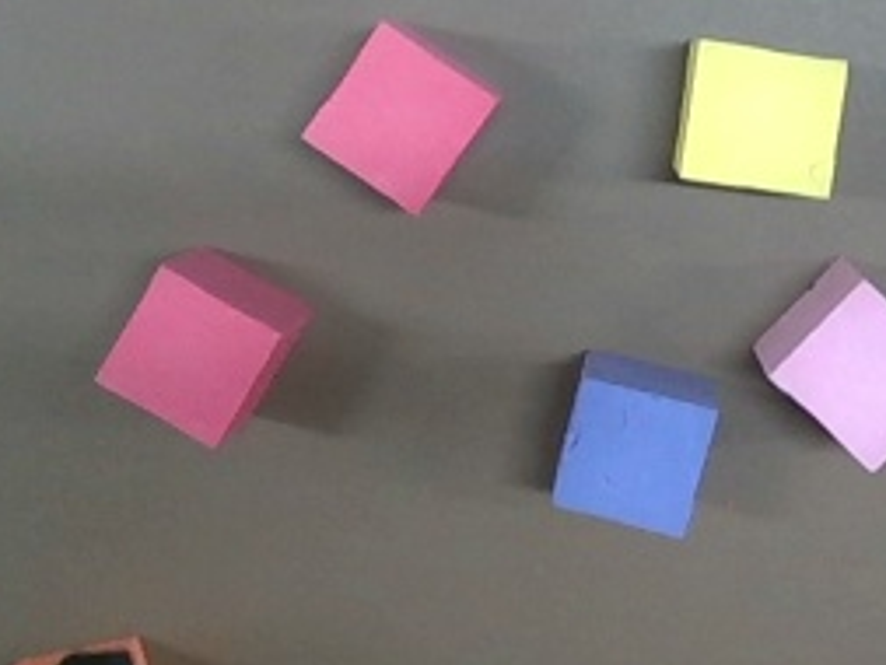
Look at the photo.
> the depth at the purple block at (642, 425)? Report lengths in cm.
57.4cm
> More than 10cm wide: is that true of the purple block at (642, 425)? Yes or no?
No
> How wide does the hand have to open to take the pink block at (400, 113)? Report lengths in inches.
2.2in
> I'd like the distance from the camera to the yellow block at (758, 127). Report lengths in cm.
56.2cm
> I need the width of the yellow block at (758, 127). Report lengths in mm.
64mm
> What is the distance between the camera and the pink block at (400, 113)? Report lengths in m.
0.562m
